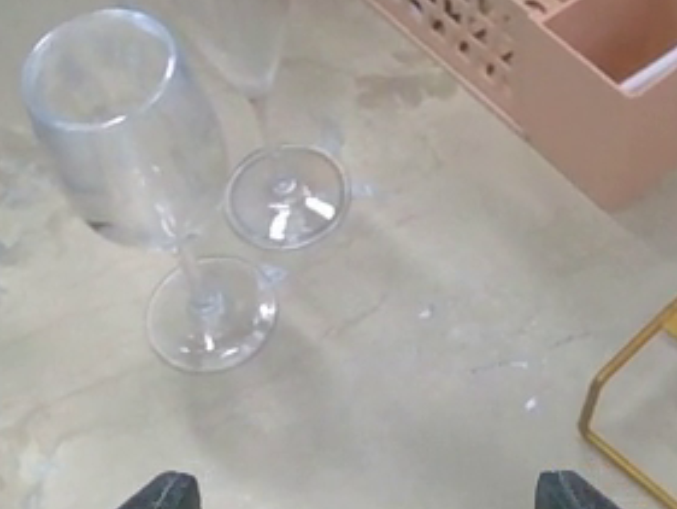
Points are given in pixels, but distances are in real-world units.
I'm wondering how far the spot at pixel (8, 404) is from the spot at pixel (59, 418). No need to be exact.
around 3 centimetres
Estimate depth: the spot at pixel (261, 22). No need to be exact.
around 45 centimetres
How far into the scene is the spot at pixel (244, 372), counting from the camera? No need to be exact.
around 52 centimetres
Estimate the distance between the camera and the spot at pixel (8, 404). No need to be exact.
around 53 centimetres
